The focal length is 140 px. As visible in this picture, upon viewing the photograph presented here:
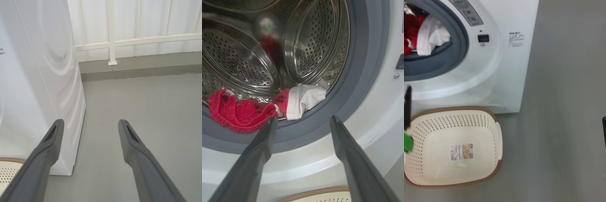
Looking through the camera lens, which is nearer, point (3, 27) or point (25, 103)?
point (3, 27)

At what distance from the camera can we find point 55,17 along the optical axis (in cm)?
42.2

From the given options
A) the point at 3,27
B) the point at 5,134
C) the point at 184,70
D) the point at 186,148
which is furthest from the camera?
the point at 184,70

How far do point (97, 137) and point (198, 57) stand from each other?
104.9 centimetres

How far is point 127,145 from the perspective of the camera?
0.292ft

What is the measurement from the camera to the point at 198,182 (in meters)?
0.465

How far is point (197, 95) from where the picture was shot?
86.8 centimetres

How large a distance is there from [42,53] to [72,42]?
0.324 meters

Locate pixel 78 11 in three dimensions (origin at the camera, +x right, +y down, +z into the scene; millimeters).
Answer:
(-173, -683, 1084)

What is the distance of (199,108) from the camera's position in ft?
2.529

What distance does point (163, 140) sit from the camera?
24.31 inches

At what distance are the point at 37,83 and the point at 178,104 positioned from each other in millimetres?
779

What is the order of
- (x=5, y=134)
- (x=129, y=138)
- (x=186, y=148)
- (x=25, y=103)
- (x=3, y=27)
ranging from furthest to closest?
1. (x=186, y=148)
2. (x=5, y=134)
3. (x=25, y=103)
4. (x=3, y=27)
5. (x=129, y=138)

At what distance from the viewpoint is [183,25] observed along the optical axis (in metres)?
1.096

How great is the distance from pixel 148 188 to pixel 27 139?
1.262 ft

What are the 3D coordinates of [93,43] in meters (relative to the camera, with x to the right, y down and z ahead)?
(-0.066, -0.490, 1.208)

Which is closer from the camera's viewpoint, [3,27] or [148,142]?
[3,27]

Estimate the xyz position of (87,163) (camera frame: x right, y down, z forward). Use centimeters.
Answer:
(-5.7, 25.9, 54.9)

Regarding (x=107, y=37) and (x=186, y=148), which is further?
(x=107, y=37)

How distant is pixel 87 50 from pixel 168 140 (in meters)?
0.993

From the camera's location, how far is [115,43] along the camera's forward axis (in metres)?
1.150

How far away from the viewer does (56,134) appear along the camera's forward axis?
8.5cm

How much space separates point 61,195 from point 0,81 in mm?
426
